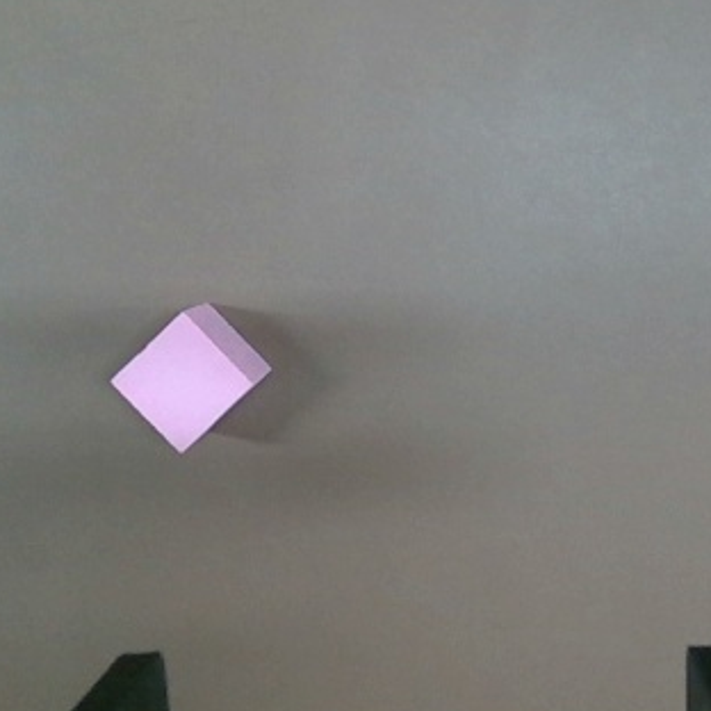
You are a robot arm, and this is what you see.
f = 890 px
Can you estimate how wide the pink block actually is?
Roughly 7.3 centimeters
Estimate the camera's range to the pink block.
Roughly 51.5 centimeters
